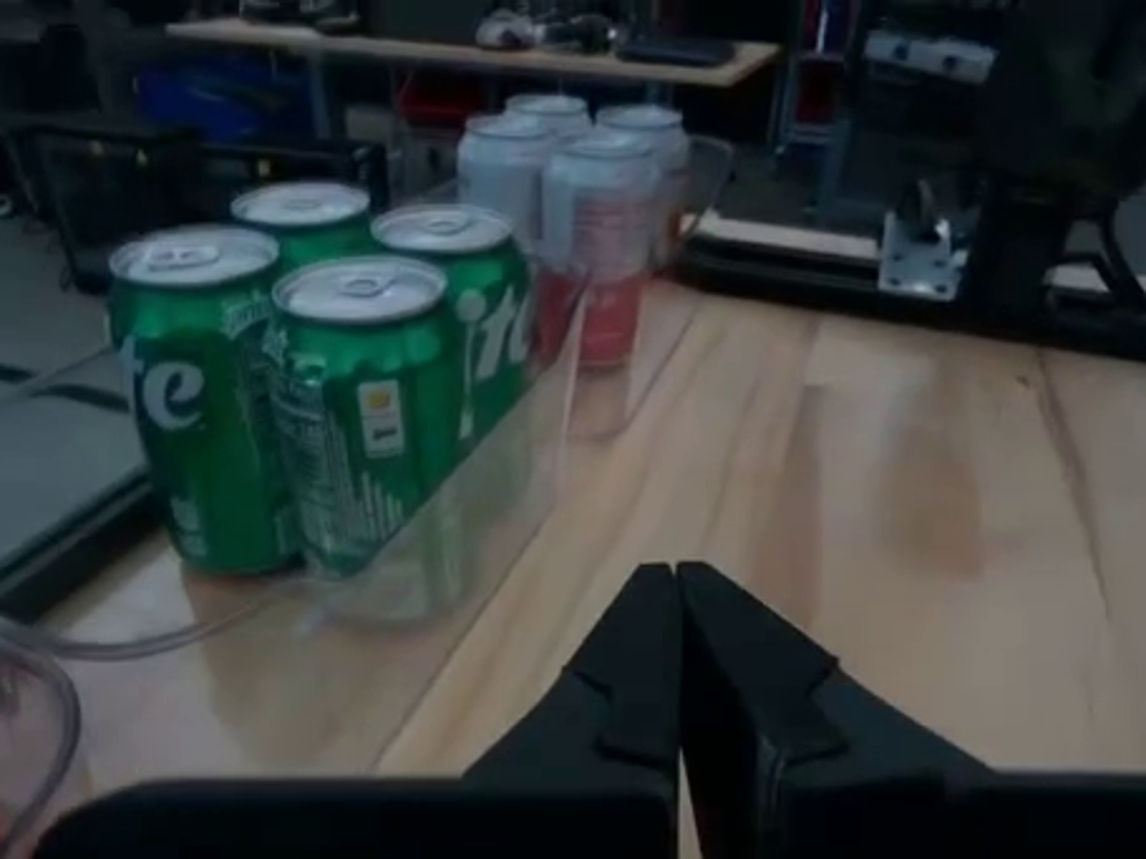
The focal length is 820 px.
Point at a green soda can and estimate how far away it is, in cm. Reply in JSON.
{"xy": [361, 343], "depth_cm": 24.1}
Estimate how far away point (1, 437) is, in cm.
190.8
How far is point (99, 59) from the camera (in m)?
2.993
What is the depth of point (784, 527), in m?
0.368
